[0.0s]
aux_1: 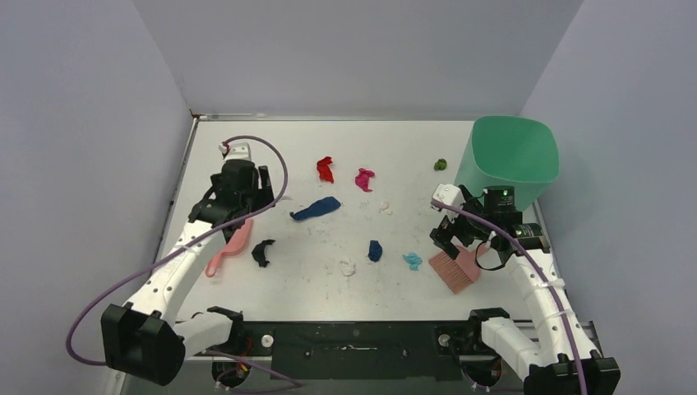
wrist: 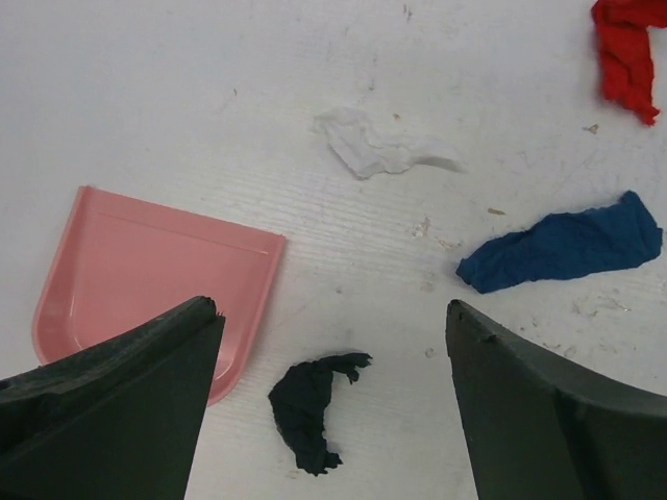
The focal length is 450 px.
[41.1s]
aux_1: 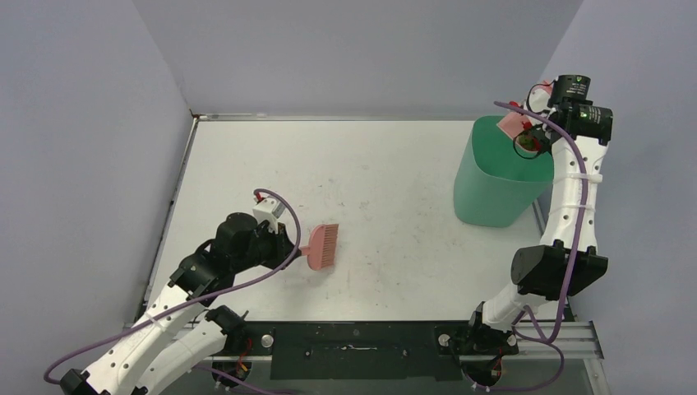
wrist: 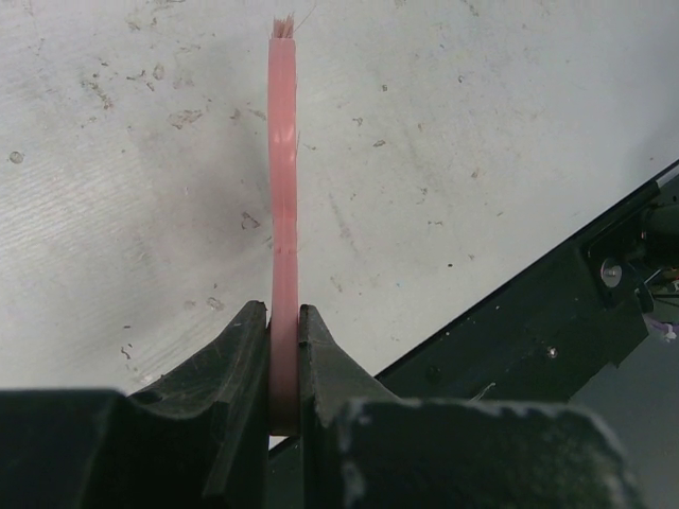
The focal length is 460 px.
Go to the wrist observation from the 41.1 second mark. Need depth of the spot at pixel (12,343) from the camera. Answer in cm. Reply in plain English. The photo places the spot at pixel (12,343) at a depth of 24.3 centimetres.
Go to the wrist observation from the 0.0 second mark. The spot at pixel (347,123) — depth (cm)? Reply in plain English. From where the picture was taken, the spot at pixel (347,123) is about 30.6 centimetres away.
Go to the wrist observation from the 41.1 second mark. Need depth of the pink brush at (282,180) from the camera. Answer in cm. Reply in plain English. The depth of the pink brush at (282,180) is 15.7 centimetres.
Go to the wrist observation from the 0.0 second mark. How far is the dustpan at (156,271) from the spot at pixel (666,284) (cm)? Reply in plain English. From the dustpan at (156,271) to the spot at pixel (666,284) it is 36.2 centimetres.
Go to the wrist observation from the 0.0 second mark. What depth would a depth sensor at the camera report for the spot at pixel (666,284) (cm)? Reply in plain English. The camera depth at the spot at pixel (666,284) is 31.3 centimetres.
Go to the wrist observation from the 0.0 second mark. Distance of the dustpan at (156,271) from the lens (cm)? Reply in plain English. The camera depth at the dustpan at (156,271) is 31.8 centimetres.
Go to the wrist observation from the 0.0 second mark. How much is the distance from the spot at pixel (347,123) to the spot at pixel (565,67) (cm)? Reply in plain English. Taking depth into account, the spot at pixel (347,123) and the spot at pixel (565,67) are 16.5 centimetres apart.
